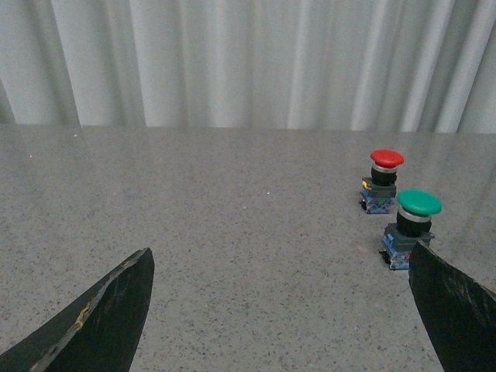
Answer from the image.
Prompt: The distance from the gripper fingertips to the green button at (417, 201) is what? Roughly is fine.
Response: 233 mm

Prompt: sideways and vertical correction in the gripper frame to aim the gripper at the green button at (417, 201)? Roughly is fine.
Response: right 146 mm, down 84 mm

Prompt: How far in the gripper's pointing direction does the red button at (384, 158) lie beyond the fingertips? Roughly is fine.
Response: 257 mm

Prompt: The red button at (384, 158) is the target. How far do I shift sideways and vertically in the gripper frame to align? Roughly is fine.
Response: right 153 mm, down 83 mm

